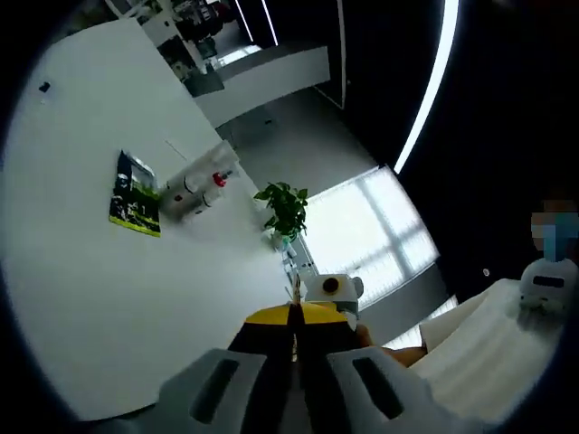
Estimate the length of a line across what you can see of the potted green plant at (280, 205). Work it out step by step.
Actual size ≈ 35.1 cm
Edge pixels: (278, 233), (282, 183)
Apparent size = √((282 - 278)² + (233 - 183)²) = 50 px
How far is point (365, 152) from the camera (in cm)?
289.4
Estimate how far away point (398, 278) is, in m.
2.306
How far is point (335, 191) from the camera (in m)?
2.808
